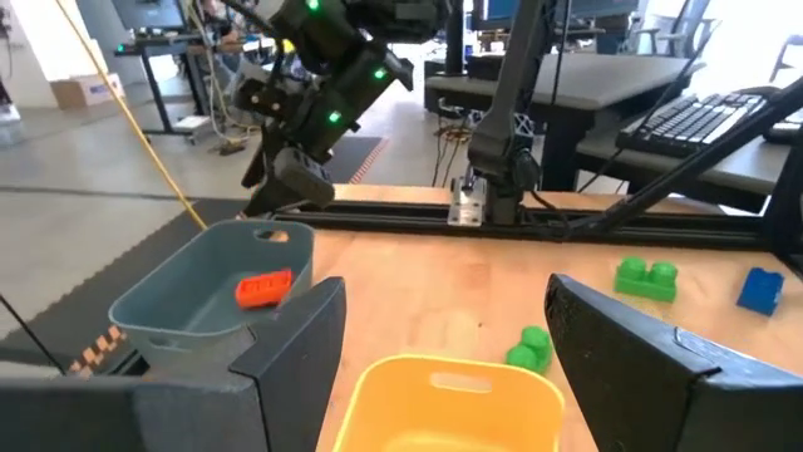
- L/R of the orange block near (264, 289) w.r.t. gripper: left
- finger-to-yellow bin near (433, 403) gap: 24.8 cm
